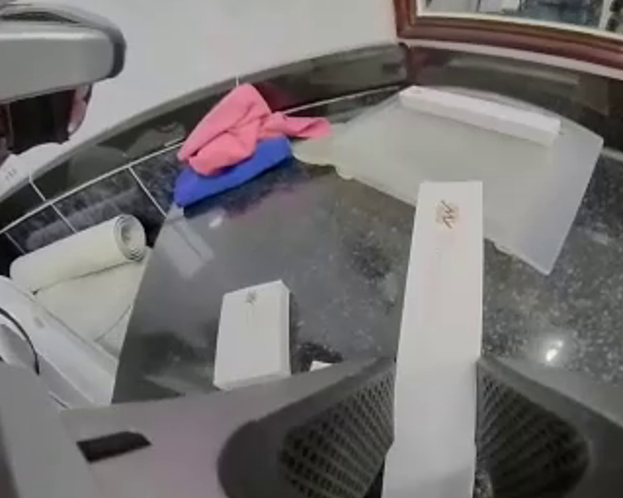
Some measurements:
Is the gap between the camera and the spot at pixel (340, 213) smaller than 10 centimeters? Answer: no
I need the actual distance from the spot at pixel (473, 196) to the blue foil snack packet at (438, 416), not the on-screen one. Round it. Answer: I can't find the blue foil snack packet in this picture.
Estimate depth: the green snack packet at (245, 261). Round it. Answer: I can't spot any green snack packet.
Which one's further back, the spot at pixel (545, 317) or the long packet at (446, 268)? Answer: the spot at pixel (545, 317)
